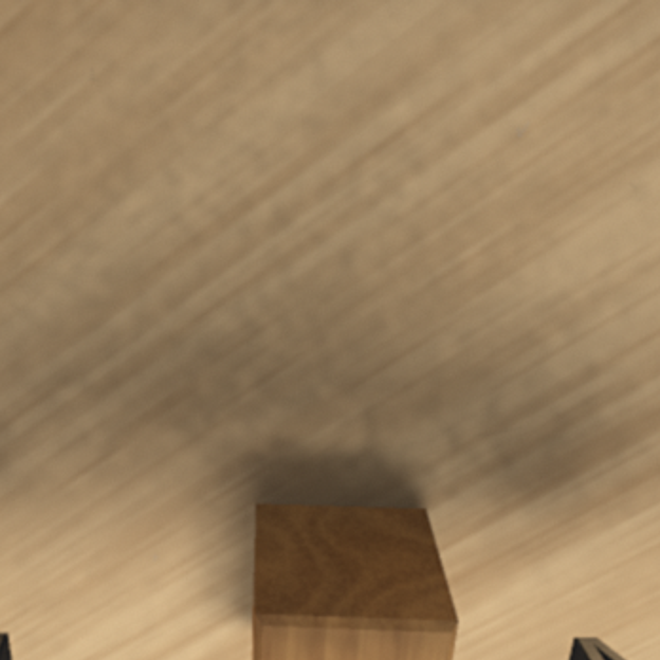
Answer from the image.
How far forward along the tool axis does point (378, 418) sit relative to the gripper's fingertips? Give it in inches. 1.4 inches
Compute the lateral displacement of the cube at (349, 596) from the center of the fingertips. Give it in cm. 1.1 centimetres to the right
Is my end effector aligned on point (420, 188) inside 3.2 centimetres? no
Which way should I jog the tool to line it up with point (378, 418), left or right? right
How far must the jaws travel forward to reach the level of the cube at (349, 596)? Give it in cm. 0.7 centimetres
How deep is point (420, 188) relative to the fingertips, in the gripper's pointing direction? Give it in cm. 3.7 centimetres
